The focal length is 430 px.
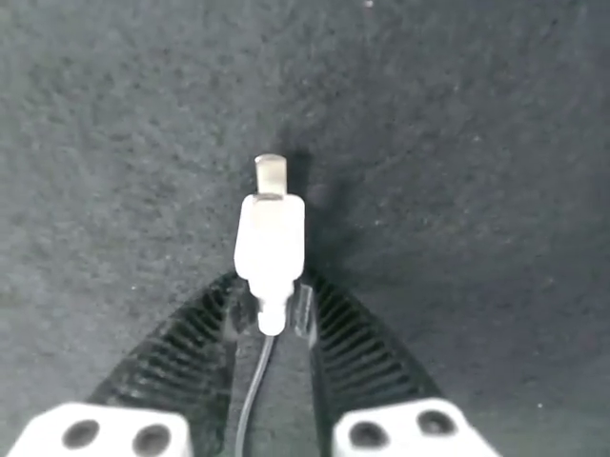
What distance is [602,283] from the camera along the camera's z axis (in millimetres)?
133

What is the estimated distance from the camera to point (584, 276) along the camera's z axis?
133 millimetres

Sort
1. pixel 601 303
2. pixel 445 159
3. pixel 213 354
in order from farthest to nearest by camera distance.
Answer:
pixel 601 303, pixel 445 159, pixel 213 354

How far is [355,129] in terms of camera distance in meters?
0.12

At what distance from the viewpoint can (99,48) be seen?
0.354ft

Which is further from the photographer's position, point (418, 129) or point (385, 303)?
point (385, 303)

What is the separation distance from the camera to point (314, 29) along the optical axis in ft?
0.34

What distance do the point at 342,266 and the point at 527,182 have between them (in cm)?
5.8

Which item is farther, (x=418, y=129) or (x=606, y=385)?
(x=606, y=385)

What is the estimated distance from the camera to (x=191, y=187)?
127 millimetres

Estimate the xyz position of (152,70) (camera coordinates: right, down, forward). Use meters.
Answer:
(-0.037, -0.039, 0.110)

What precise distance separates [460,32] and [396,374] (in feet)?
0.26

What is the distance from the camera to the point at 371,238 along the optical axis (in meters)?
0.13

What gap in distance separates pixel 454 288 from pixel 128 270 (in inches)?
4.18

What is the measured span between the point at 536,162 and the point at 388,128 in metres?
0.04

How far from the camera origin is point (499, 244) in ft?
0.42

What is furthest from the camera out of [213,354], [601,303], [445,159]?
[601,303]

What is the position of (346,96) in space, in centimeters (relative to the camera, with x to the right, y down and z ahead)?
(1.2, -3.3, 11.1)

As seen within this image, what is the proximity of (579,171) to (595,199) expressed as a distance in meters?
0.01

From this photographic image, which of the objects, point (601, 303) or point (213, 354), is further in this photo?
point (601, 303)

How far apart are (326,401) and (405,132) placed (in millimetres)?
69

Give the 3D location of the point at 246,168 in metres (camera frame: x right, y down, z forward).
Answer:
(-0.015, -0.016, 0.123)

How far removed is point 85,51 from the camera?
10.9 cm
